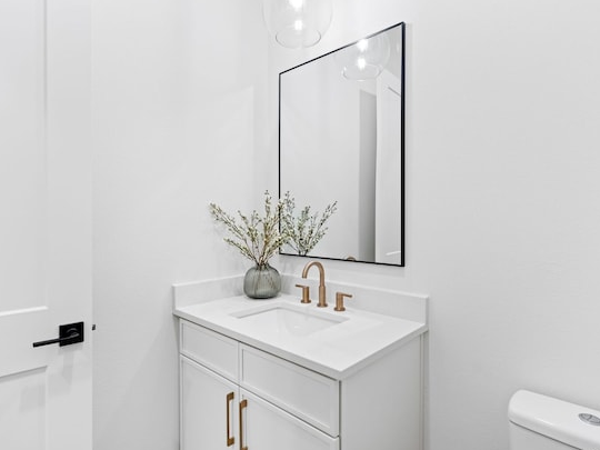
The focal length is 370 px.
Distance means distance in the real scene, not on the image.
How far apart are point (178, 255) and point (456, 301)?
117cm

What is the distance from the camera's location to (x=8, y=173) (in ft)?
3.52

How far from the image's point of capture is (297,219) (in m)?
1.84

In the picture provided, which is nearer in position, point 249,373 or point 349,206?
point 249,373

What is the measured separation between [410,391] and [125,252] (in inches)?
47.8

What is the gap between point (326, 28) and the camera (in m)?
1.39

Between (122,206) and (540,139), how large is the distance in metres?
1.51

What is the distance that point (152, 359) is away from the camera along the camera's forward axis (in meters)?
1.60

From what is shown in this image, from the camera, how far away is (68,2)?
3.76 feet

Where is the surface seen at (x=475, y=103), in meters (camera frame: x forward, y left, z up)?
(1.25, -0.60, 0.42)

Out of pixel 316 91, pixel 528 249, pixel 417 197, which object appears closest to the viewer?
pixel 528 249

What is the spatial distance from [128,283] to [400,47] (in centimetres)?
143

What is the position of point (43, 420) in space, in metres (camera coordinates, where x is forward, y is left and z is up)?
(1.13, 0.76, -0.58)

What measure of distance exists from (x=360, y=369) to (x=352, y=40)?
1328 mm

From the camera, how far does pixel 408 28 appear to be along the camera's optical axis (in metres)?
1.42

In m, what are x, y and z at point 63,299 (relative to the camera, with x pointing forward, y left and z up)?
(1.16, 0.72, -0.23)

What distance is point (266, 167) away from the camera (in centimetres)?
198

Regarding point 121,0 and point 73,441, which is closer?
point 73,441

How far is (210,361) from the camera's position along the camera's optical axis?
147 centimetres

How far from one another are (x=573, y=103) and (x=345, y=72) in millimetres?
884

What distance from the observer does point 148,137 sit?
1562 millimetres

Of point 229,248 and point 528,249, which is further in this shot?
point 229,248

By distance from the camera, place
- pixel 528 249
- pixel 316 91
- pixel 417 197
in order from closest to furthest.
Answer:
1. pixel 528 249
2. pixel 417 197
3. pixel 316 91
